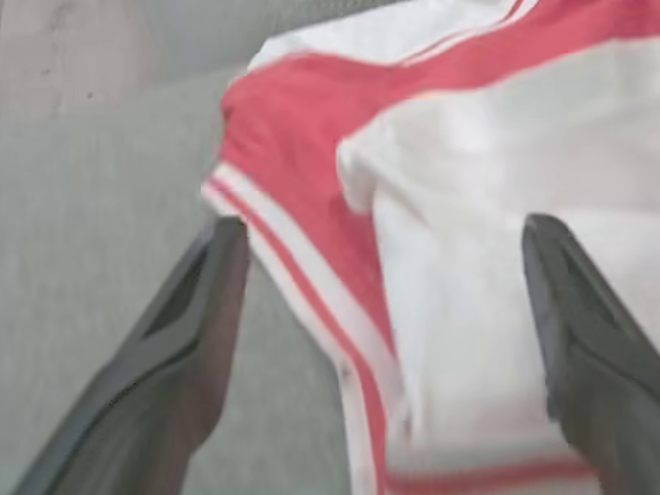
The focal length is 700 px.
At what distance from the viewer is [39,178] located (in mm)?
244

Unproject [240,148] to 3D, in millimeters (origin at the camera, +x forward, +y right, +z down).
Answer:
(212, -27, -30)

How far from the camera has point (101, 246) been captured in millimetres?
207

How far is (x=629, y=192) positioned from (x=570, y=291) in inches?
2.46

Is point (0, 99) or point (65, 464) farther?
point (0, 99)

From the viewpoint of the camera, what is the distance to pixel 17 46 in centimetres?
125.5

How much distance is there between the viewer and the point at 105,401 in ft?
0.239

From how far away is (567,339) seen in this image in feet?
0.274

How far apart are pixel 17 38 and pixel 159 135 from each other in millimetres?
1199

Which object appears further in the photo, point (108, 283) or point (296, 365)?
point (108, 283)

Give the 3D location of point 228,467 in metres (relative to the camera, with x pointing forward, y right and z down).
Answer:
(0.146, -0.020, 0.044)

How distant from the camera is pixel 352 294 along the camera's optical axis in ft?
0.554

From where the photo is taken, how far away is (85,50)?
1.209 metres

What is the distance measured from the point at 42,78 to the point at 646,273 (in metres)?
1.180

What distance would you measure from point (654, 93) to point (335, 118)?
98 millimetres

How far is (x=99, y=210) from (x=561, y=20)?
179 millimetres

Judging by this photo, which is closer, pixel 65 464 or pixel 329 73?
pixel 65 464

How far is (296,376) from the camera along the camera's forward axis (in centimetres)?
16.0

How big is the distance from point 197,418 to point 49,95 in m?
1.121

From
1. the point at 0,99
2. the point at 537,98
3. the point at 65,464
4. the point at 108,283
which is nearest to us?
the point at 65,464

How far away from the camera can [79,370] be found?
0.171 metres

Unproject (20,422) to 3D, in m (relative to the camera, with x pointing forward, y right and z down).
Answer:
(0.162, -0.068, 0.038)

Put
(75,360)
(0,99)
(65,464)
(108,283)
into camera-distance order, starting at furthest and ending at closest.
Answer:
(0,99)
(108,283)
(75,360)
(65,464)
